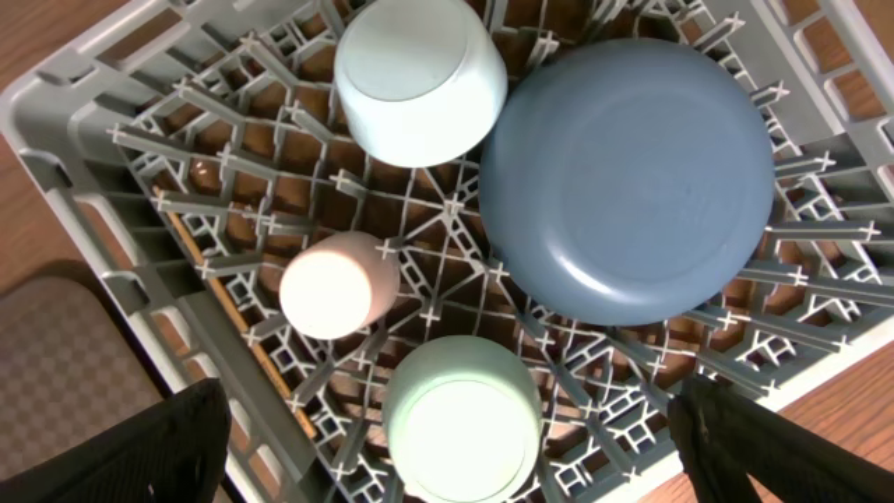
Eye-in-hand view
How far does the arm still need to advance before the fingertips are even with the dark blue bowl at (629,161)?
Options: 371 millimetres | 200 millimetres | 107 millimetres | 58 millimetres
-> 200 millimetres
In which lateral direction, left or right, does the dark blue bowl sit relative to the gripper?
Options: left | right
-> right
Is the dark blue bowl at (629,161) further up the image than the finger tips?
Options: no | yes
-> yes
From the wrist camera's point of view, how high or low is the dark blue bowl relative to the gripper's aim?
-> 6 millimetres up
